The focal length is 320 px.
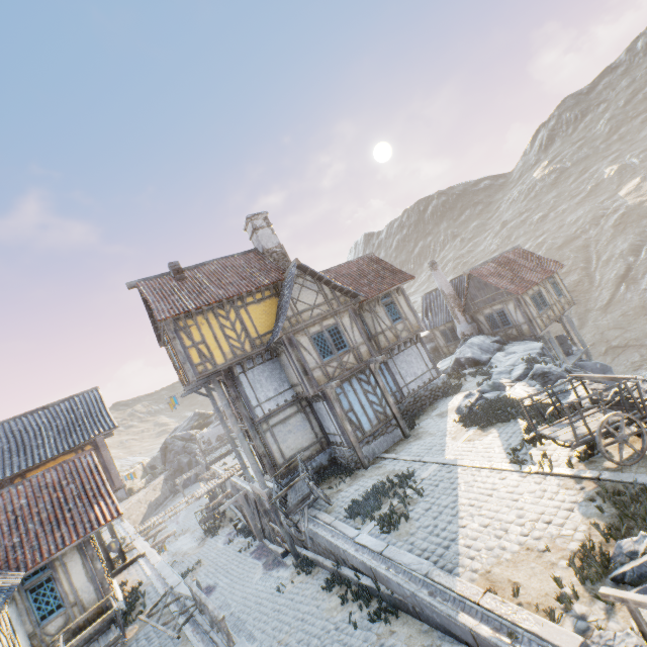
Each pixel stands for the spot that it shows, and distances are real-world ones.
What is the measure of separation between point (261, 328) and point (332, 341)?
12.1ft

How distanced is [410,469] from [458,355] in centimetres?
1203

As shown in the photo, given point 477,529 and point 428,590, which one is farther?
point 477,529

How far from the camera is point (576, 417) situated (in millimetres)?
8766

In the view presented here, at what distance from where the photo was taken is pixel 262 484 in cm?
1500

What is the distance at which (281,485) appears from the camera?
1437 centimetres

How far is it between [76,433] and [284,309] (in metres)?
13.9

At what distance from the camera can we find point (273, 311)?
1698cm

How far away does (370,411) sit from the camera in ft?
51.5

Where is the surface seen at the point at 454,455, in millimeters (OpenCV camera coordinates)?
(4749, 4785, 11734)

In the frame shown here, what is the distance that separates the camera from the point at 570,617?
508 centimetres

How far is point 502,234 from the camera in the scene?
79562 mm

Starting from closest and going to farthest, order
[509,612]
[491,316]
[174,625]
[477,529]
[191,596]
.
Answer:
[509,612] < [477,529] < [174,625] < [191,596] < [491,316]

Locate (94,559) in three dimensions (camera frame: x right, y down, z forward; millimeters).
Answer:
(-8853, 9127, 12508)

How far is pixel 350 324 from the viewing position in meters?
16.4

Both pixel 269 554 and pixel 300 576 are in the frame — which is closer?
pixel 300 576

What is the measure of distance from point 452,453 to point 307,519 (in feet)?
19.2

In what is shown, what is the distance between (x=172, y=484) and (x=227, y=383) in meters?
43.3

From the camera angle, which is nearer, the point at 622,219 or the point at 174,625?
the point at 174,625

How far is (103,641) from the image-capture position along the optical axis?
35.9 ft

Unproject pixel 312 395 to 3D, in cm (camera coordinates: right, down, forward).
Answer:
(-50, 338, 1512)

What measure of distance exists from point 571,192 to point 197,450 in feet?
292

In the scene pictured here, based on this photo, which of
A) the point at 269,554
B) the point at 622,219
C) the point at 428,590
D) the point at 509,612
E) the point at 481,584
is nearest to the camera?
the point at 509,612
